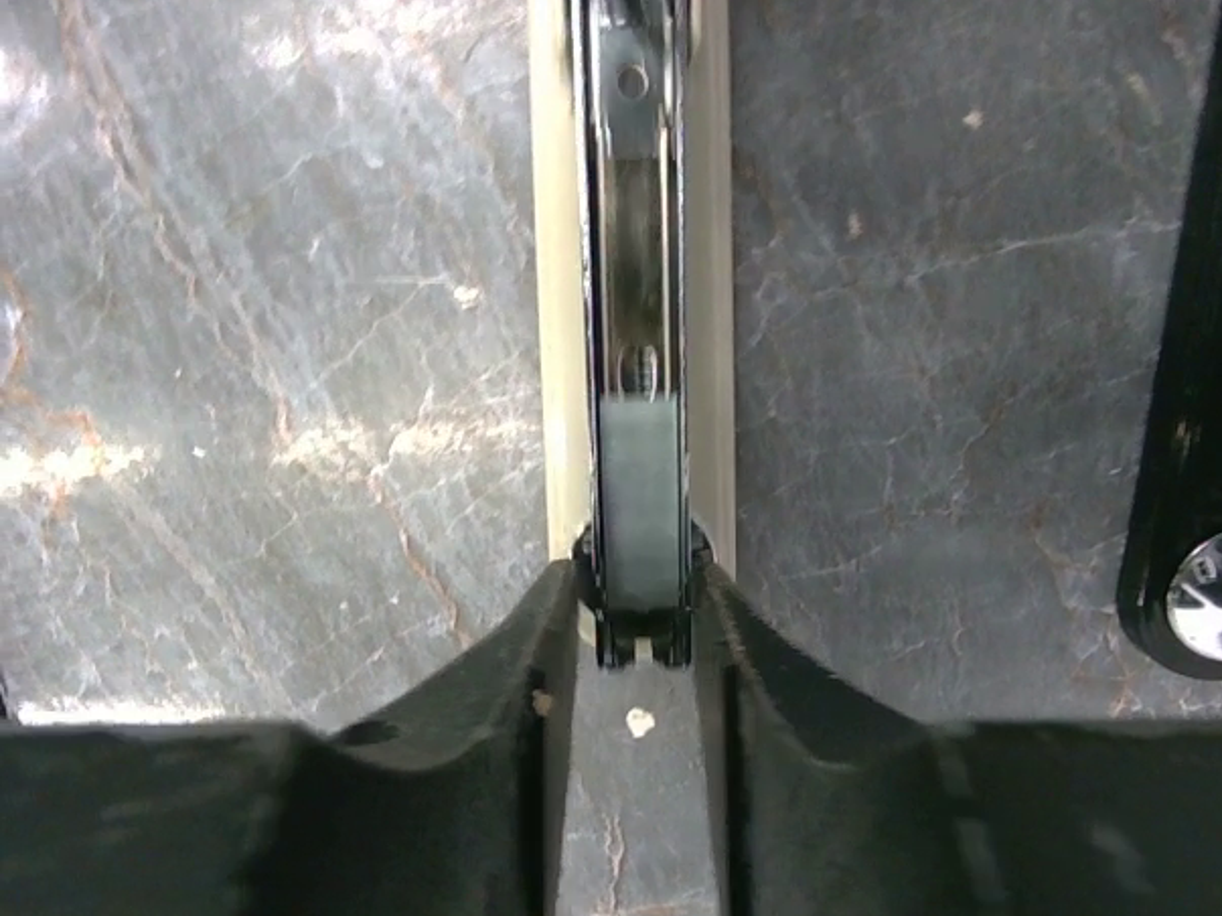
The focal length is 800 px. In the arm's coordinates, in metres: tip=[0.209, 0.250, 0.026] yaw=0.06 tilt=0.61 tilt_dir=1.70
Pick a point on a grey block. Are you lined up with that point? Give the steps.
Grey block: at (645, 485)
Where the gripper would land if lowered straight down: (632, 582)
Error right in the picture ≈ 0.003 m
Error up in the picture ≈ 0.023 m
Picture right, in the arm's axes = (cos(yaw), sin(yaw)) = (cos(0.06), sin(0.06)) = (0.998, 0.060)
Picture up, in the arm's axes = (-sin(yaw), cos(yaw)) = (-0.060, 0.998)
Move = error right * picture right + error up * picture up = 0.003 * (0.998, 0.060) + 0.023 * (-0.060, 0.998) = (0.002, 0.023) m
New position = tip + move = (0.209, 0.250) + (0.002, 0.023) = (0.211, 0.273) m
Length of the move = sqrt(0.002^2 + 0.023^2) = 0.023 m
Lined up (within 0.02 m)? 0.023 >= 0.02, so no
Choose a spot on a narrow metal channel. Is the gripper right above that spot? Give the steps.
Narrow metal channel: at (633, 242)
Where the gripper would land if lowered straight down: (632, 582)
Error right in the picture ≈ 0.002 m
Error up in the picture ≈ 0.061 m
Picture right, in the arm's axes = (cos(yaw), sin(yaw)) = (cos(0.06), sin(0.06)) = (0.998, 0.060)
Picture up, in the arm's axes = (-sin(yaw), cos(yaw)) = (-0.060, 0.998)
Move = error right * picture right + error up * picture up = 0.002 * (0.998, 0.060) + 0.061 * (-0.060, 0.998) = (-0.002, 0.061) m
New position = tip + move = (0.209, 0.250) + (-0.002, 0.061) = (0.207, 0.311) m
Length of the move = sqrt((-0.002)^2 + 0.061^2) = 0.061 m
Lined up (within 0.02 m)? 0.061 >= 0.02, so no
